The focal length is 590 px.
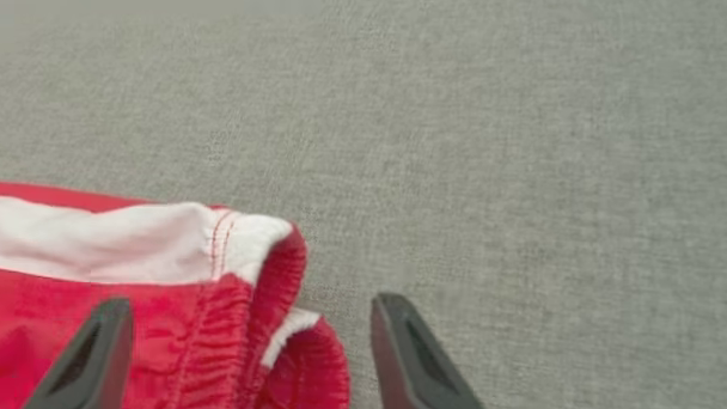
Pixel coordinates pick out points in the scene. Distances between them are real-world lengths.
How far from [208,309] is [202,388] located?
18 mm

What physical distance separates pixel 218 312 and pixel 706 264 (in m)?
0.13

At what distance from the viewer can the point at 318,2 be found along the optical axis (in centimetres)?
31.1

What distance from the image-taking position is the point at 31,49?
33.0 cm

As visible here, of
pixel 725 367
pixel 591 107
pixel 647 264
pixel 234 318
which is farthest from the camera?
pixel 591 107

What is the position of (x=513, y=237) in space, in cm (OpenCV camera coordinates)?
(4.4, 1.0, 18.8)

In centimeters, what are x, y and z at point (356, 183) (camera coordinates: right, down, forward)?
(-0.3, -0.7, 21.1)

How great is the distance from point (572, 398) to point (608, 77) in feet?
0.42

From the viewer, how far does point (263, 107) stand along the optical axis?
0.25m

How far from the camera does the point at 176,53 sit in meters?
0.29

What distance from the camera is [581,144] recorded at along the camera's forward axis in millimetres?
212

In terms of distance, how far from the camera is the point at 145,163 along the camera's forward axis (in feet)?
0.77

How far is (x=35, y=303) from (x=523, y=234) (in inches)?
5.89

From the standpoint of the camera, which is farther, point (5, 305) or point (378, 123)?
point (378, 123)

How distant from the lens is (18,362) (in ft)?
0.51

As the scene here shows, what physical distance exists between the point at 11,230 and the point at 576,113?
19.5 cm

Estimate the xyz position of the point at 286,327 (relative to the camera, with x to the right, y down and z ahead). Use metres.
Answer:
(-0.019, 0.031, 0.144)

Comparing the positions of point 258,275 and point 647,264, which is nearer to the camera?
point 258,275

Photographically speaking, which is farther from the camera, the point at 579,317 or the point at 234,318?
the point at 579,317

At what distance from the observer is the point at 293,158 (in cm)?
22.4

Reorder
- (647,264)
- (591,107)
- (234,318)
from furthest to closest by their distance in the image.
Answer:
(591,107) > (647,264) > (234,318)

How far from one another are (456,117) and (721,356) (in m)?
0.11

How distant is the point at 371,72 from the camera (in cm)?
25.6
